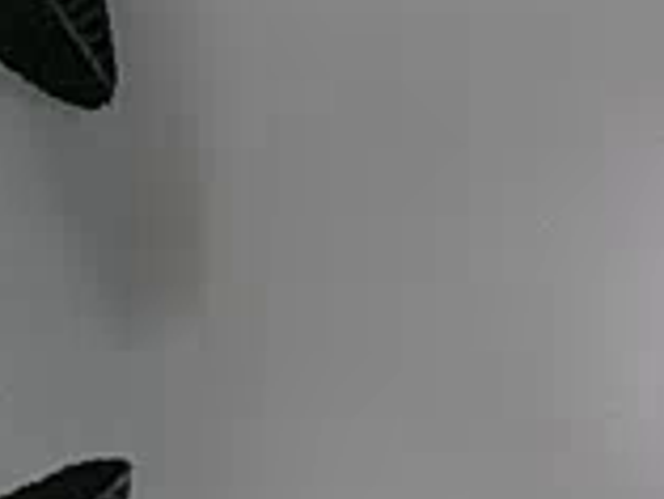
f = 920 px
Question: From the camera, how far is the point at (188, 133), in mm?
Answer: 187 mm

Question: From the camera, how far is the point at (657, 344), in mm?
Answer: 244 mm

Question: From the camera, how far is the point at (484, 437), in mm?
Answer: 244 mm

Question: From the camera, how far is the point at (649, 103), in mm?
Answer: 208 mm

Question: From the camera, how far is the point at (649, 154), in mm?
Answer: 215 mm

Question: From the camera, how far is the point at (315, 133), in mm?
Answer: 193 mm

